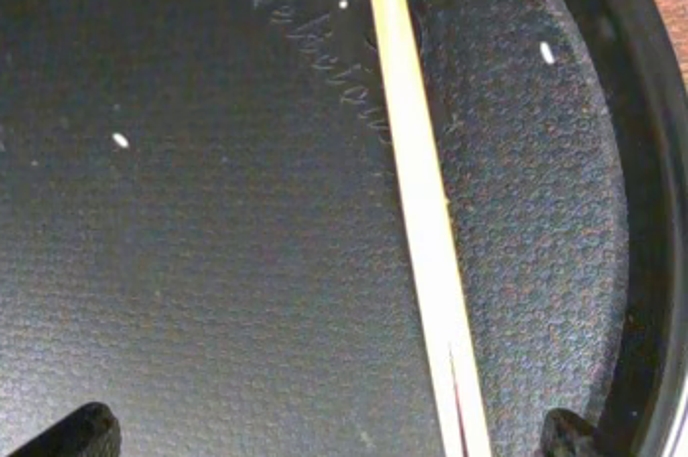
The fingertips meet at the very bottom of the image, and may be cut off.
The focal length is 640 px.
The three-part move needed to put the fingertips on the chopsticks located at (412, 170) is 2.6 cm right, 0.1 cm up and 10.8 cm forward.
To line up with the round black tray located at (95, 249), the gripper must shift left.
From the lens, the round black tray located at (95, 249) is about 24.1 cm away.
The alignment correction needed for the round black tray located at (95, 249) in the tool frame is 8.7 cm left and 4.4 cm down.
